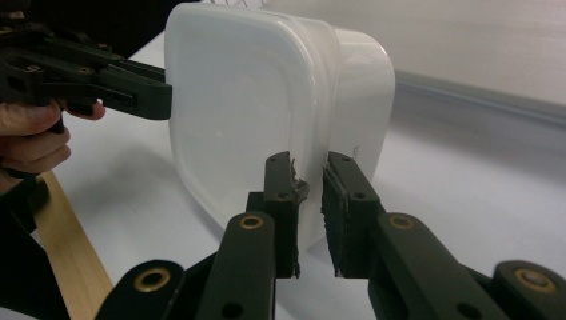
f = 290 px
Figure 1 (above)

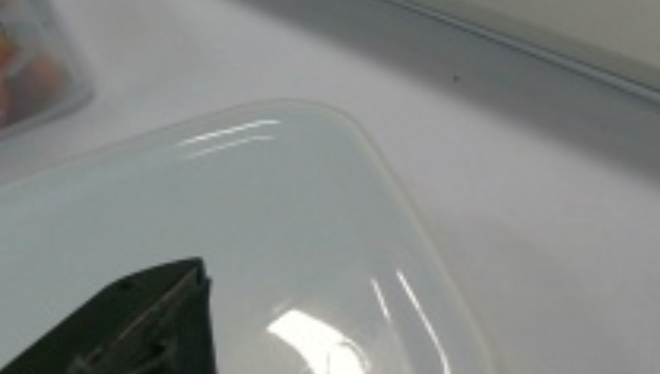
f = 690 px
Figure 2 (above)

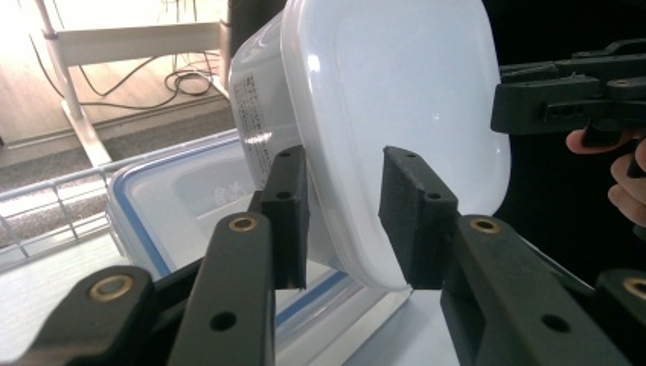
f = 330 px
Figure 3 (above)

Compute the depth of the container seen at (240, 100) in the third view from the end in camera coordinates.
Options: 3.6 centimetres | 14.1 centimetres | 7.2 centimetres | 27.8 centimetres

14.1 centimetres

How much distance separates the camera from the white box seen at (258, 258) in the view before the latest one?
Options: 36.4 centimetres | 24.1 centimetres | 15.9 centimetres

24.1 centimetres

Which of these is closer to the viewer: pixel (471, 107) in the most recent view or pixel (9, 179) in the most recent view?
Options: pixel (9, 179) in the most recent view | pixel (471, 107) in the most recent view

pixel (471, 107) in the most recent view

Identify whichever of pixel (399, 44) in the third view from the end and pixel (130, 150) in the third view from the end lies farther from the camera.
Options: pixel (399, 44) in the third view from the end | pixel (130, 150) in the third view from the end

pixel (130, 150) in the third view from the end

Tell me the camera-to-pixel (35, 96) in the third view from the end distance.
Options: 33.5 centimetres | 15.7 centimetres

15.7 centimetres

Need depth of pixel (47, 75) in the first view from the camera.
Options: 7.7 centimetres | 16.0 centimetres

16.0 centimetres

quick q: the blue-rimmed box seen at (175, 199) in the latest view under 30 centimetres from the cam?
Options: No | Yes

Yes

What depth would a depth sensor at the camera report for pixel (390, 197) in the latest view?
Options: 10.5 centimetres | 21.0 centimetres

10.5 centimetres

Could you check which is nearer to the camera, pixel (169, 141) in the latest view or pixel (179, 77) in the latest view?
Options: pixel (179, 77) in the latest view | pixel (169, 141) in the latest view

pixel (169, 141) in the latest view

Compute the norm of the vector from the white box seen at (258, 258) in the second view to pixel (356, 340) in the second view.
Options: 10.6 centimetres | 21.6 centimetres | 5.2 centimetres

5.2 centimetres

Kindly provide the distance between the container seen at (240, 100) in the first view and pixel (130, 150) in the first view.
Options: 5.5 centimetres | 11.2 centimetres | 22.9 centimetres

22.9 centimetres

